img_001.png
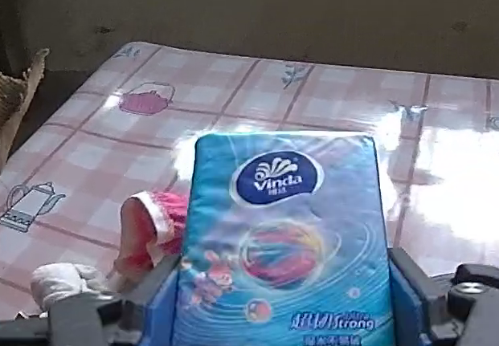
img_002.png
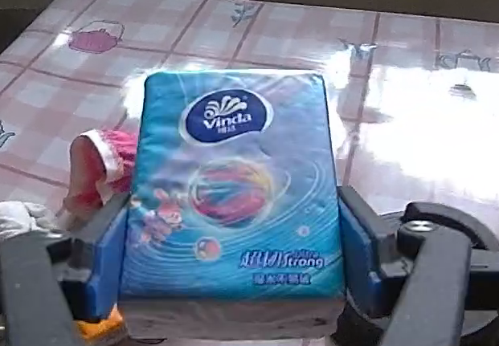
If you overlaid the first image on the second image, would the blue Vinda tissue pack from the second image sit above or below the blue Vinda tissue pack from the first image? above
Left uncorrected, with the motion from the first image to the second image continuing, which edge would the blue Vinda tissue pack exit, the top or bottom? top
